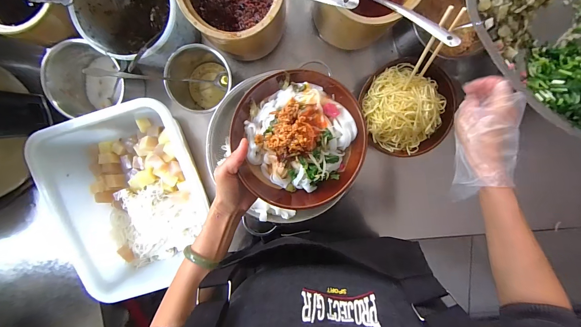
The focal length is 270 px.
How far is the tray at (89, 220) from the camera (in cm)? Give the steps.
Endpoints: (90, 113), (158, 291)
Actual span ≈ 36.8 cm
Span in pixels = √((158 - 90)² + (291 - 113)²) = 191 px
Distance from the camera = focal length × actual span / span in pixels = 270 × 36.8 / 191 = 52.0 cm
